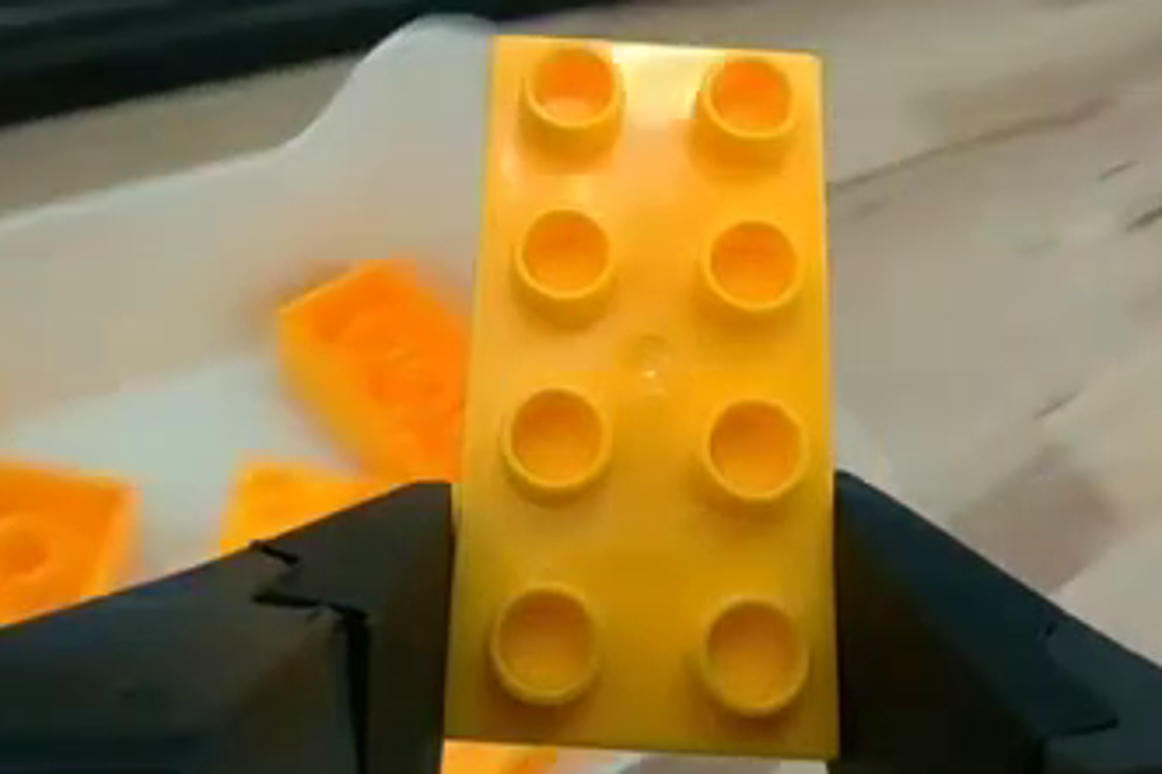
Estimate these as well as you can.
Edge to edge, the yellow-orange block at (x=656, y=457) spans 3.1 centimetres.
The overall length of the yellow-orange block at (x=656, y=457) works out to 6.2 centimetres.
The distance from the camera to the yellow-orange block at (x=656, y=457) is 9.4 centimetres.
